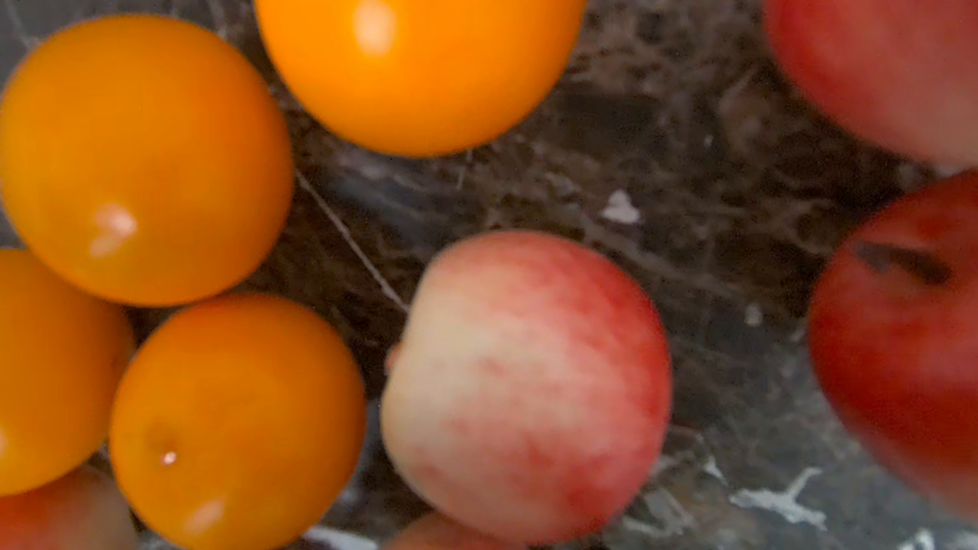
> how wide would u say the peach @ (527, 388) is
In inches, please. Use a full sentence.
To grasp the peach @ (527, 388), the gripper must open about 1.1 in.
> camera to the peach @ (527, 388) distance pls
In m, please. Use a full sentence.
The z-distance from the camera to the peach @ (527, 388) is 0.055 m.
